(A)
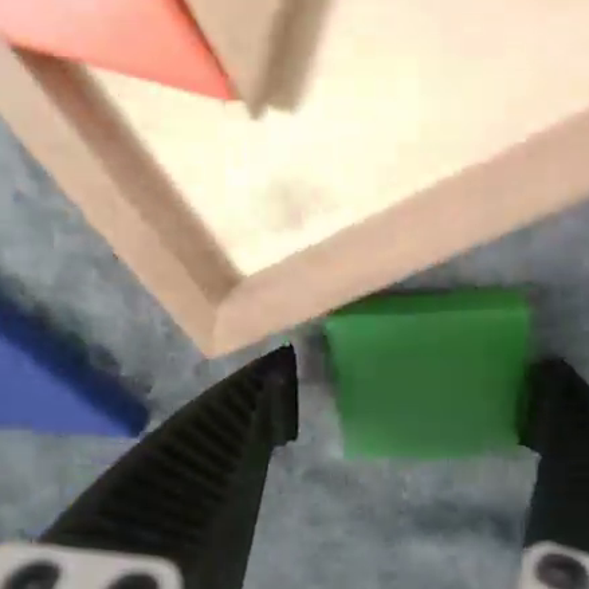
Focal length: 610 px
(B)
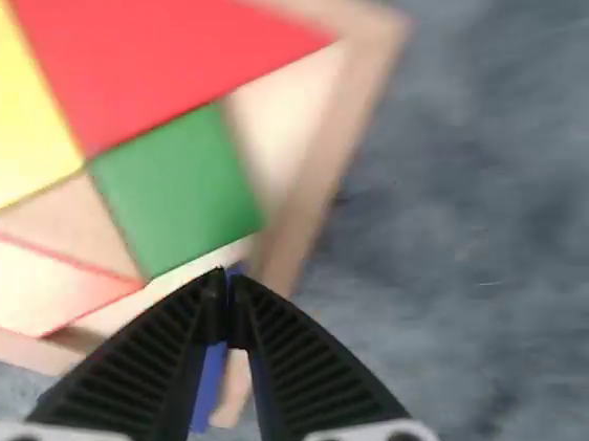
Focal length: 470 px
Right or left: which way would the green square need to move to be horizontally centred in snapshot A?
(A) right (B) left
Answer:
(B) left
